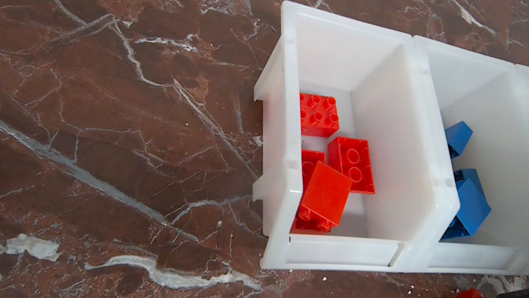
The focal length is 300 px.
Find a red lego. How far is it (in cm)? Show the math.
Pixel: (347, 151)
Endpoints: (346, 138), (354, 192)
Size in pixels = √((354 - 346)² + (192 - 138)²) = 55 px
Physical size ≈ 4.6 cm
Depth = focal length · physical size / size in pixels = 300 · 4.6 / 55 = 25.1 cm
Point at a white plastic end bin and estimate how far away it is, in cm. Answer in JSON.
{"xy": [350, 60], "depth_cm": 27.0}
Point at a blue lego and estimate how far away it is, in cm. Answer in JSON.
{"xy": [460, 132], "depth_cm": 30.3}
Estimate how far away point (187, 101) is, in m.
0.267
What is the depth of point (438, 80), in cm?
29.8
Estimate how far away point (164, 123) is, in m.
0.254
